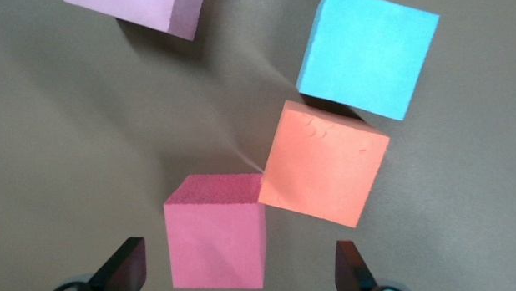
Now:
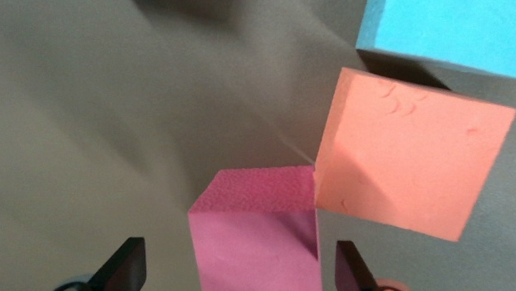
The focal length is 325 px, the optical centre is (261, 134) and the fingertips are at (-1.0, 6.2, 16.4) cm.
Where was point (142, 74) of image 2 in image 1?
[129, 95]
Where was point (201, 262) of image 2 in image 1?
[172, 242]
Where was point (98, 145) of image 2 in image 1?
[89, 149]
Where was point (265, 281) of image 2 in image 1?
[220, 257]
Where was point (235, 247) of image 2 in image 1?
[199, 231]
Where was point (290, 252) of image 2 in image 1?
[239, 235]
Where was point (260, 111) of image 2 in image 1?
[222, 129]
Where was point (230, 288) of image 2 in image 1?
[193, 263]
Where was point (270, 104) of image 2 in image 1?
[230, 125]
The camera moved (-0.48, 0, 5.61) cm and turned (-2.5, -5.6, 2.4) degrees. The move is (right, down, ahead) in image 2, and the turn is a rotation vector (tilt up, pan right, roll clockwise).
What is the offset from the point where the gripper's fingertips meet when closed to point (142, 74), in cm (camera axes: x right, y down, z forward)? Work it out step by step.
Same point in image 1: (129, 95)
Lens distortion: small
Corrected for the turn = (129, 95) rotated by (2.5, 5.6, -2.4) degrees = (162, 87)
Disparity in x = 162 − 142 = 20 px
Pixels from centre = 162 − 261 = -99 px
Depth = (focal length × move right − pixels from centre × move ahead) / disparity = (325 × (-0.48) − (-99) × 5.61) / 20 = (-156 − (-555.39)) / 20 = 399.39 / 20 = 20.0 cm
Right of the camera = (x − centre x) × depth / focal length = (142 − 261) × 20.0 / 325 = -7.3 cm
Down from the camera = (y − centre y) × depth / focal length = (74 − 134) × 20.0 / 325 = -3.7 cm
From the fingertips = (right, down, depth) − fingertips = (-7.3, -3.7, 20.0) − (-1.0, 6.2, 16.4) = (-6.3, -9.9, 3.6) cm
Between the fingers? no
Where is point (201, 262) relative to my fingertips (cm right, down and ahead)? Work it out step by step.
Same point in image 1: (172, 242)
Lens distortion: small
Corrected for the turn = (172, 242) rotated by (2.5, 5.6, -2.4) degrees = (210, 227)
Disparity in y = 227 − 262 = -35 px
Pixels from centre = 227 − 134 = 93 px
Depth = (focal length × move down − pixels from centre × move ahead) / disparity = (325 × 0 − 93 × 5.61) / (-35) = (0 − 521.73) / (-35) = -521.73 / (-35) = 14.9 cm
Right of the camera = (x − centre x) × depth / focal length = (201 − 261) × 14.9 / 325 = -2.8 cm
Down from the camera = (y − centre y) × depth / focal length = (262 − 134) × 14.9 / 325 = 5.9 cm
From the fingertips = (right, down, depth) − fingertips = (-2.8, 5.9, 14.9) − (-1.0, 6.2, 16.4) = (-1.8, -0.3, -1.5) cm
Between the fingers? yes
